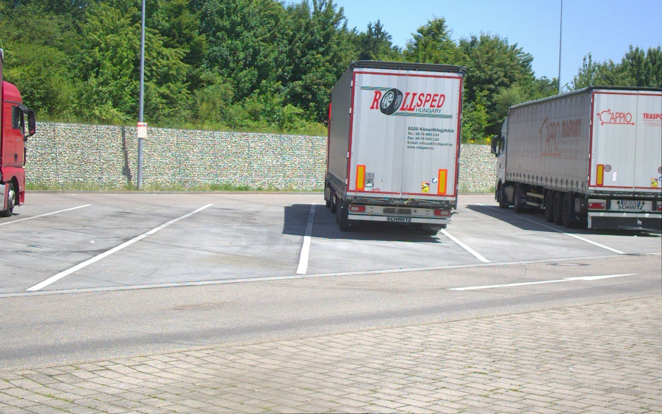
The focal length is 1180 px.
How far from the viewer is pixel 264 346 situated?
9519mm

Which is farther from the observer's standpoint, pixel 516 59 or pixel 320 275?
pixel 516 59

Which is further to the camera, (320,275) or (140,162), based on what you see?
(140,162)

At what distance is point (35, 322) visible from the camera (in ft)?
39.6

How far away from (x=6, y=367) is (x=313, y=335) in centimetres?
323

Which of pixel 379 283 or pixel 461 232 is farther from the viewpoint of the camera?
pixel 461 232

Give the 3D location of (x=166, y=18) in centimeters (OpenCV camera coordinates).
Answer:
(-752, -846, 5457)

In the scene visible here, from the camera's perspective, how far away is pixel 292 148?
5473 centimetres

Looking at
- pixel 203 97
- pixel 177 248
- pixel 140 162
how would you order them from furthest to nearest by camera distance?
pixel 203 97 > pixel 140 162 > pixel 177 248

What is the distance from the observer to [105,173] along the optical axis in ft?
155

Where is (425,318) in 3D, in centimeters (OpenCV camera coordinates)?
(105, 124, 1275)

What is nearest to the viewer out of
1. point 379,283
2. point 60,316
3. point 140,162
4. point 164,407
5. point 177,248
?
point 164,407

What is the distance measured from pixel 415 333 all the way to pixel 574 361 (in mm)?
1709

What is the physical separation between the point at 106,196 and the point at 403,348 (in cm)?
3318

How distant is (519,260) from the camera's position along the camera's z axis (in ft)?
76.0

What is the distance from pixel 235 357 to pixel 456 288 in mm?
8098

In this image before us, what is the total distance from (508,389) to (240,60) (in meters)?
49.1

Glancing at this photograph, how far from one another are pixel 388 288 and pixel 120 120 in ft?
117

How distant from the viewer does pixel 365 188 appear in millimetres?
26722

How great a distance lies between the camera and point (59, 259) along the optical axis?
64.3 feet

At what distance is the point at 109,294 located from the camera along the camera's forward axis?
15385mm

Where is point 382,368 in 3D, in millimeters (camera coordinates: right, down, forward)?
(394, 1210, 8695)

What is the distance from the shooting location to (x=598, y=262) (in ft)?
76.2
